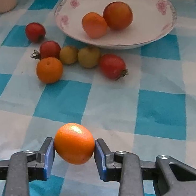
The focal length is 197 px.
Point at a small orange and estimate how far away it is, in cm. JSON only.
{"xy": [74, 143], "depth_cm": 13.1}
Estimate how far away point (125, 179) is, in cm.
7.2
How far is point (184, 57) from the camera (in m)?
0.233
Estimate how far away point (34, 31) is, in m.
0.283
